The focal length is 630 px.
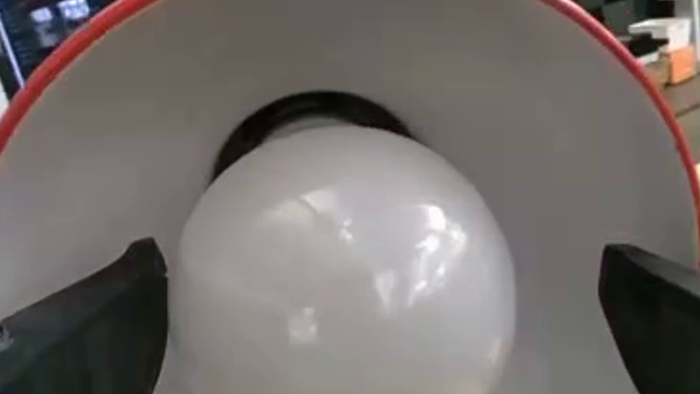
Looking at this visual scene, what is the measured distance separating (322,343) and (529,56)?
5.6 cm

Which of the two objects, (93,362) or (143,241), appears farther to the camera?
(143,241)

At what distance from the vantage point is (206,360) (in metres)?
0.099

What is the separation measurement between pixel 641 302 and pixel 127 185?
87 mm

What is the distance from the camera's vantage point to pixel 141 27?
8.4 cm

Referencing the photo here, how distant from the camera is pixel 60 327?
2.88 inches

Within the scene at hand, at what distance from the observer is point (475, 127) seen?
12.0 cm

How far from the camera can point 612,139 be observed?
0.107 metres

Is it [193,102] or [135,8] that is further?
[193,102]

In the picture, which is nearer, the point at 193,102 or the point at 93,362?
the point at 93,362

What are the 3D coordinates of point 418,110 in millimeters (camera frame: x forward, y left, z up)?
(122, -13, 17)

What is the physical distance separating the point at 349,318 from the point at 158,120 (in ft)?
0.157

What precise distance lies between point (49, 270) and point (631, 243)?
0.102 meters

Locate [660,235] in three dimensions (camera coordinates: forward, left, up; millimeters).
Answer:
(110, -54, -7)

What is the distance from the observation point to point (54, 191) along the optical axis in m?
0.098

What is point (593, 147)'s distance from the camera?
11.0 cm

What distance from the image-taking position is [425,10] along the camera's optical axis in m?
0.097

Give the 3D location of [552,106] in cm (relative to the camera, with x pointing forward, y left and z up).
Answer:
(10.8, -3.5, 1.6)

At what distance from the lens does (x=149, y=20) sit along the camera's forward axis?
0.083 meters

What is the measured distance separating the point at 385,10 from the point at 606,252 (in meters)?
0.055

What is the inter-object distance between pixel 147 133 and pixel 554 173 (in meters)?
0.075
